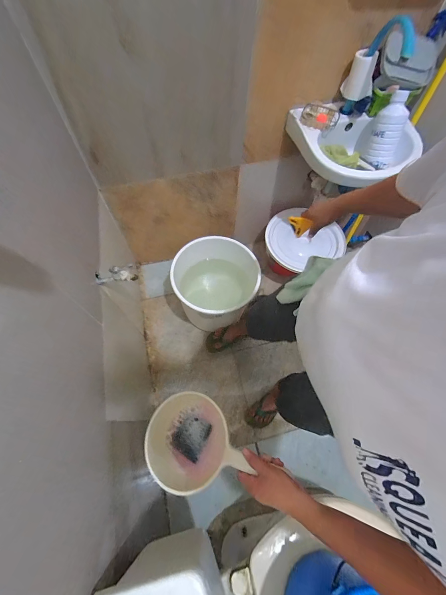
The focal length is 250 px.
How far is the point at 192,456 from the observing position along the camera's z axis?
0.592 metres

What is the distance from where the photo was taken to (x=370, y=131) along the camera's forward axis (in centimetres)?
87.4

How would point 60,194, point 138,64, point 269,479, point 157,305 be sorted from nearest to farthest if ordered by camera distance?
point 269,479 → point 138,64 → point 60,194 → point 157,305

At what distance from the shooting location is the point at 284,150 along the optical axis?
3.472 feet

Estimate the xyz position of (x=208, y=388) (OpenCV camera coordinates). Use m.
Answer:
(-0.073, 0.411, 1.208)

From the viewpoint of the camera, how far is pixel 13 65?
0.604 metres

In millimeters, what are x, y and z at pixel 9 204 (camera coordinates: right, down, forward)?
(-722, -317, 817)

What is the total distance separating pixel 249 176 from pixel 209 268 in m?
0.486

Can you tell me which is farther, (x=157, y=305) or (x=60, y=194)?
(x=157, y=305)

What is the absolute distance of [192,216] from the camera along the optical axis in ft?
4.072

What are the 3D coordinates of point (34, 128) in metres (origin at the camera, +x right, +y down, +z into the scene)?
(-0.580, -0.523, 0.730)

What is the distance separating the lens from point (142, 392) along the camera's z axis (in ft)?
3.936

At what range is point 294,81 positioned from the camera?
39.93 inches

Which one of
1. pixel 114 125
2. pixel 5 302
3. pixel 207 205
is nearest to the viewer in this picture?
pixel 5 302

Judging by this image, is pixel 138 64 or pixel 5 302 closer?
pixel 5 302

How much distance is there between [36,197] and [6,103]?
28.4 centimetres

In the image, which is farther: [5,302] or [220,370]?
[220,370]

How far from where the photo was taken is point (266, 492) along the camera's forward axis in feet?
1.477

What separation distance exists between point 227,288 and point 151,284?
0.436 metres

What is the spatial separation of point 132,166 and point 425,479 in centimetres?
110.6

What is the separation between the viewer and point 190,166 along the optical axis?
101.9cm

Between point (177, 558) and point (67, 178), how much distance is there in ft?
3.835

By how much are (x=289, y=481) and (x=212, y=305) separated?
1014 millimetres
